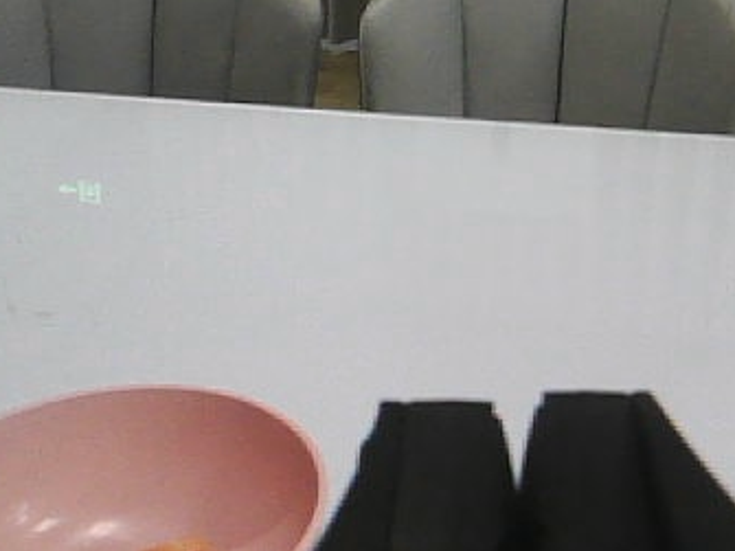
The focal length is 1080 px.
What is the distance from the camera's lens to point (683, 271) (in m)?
0.640

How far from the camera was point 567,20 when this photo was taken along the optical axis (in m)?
1.304

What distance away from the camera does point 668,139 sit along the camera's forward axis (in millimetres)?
877

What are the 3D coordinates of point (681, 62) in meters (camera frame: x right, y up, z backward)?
(0.366, 0.248, -1.221)

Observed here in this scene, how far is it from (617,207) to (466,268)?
153 mm

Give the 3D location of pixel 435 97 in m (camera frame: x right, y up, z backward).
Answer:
(0.081, 0.213, -1.287)

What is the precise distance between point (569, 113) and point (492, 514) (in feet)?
4.142

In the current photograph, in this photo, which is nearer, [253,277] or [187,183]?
[253,277]

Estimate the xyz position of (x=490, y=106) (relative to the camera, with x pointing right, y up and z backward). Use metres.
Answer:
(0.151, 0.209, -1.322)

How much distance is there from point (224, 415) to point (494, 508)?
1.039 feet

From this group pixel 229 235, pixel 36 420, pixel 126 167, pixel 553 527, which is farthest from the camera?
pixel 126 167

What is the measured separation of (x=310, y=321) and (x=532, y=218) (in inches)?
7.91

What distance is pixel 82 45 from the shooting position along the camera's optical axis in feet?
4.660

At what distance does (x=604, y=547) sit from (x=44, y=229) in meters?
0.635

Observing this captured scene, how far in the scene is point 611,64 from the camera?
50.51 inches

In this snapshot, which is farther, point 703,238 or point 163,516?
point 703,238

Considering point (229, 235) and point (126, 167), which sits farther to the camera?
point (126, 167)

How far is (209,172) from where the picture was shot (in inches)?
31.10

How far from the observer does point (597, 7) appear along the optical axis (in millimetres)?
1281

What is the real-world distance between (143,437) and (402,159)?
44.6 cm

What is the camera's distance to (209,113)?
918 mm

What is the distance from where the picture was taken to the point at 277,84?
4.310 feet

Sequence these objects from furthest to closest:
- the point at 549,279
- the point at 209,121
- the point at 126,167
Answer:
1. the point at 209,121
2. the point at 126,167
3. the point at 549,279
